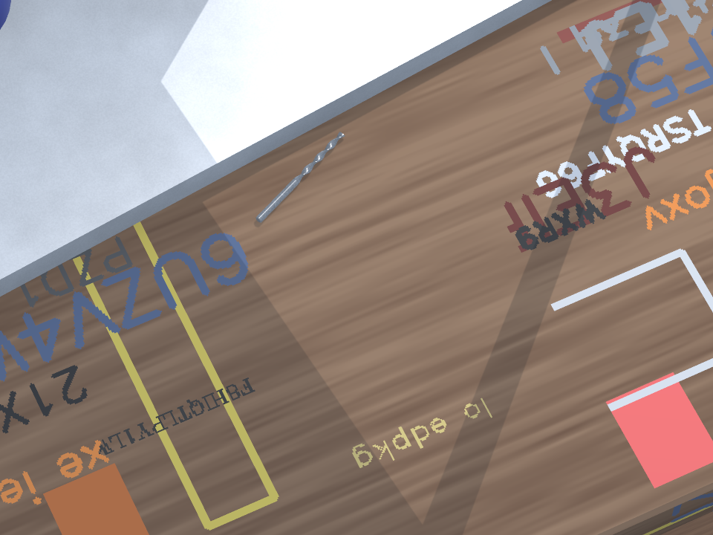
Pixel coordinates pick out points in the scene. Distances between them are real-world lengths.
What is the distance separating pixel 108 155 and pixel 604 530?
0.828ft

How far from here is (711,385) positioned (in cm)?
121.8

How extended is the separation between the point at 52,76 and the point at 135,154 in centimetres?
5.1

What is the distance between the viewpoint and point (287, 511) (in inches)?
46.87

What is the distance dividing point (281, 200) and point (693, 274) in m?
0.170

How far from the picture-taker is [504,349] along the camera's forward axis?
1224 mm

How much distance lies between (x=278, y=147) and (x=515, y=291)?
0.116m

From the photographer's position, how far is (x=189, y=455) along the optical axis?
1200 mm

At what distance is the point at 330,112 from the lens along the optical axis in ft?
4.149

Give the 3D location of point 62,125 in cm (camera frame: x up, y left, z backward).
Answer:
(5.8, 12.0, -125.0)

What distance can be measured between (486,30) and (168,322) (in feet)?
0.616

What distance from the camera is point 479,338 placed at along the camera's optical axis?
1.226 metres

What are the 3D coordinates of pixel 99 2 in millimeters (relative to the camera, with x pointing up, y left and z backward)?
(110, 107, -1277)

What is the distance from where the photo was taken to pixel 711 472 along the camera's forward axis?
1201 millimetres

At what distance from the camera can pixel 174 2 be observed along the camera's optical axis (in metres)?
1.278

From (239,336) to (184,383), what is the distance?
0.097 feet

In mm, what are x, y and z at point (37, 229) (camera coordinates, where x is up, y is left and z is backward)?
(15, 128, -1229)

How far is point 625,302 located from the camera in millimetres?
1234
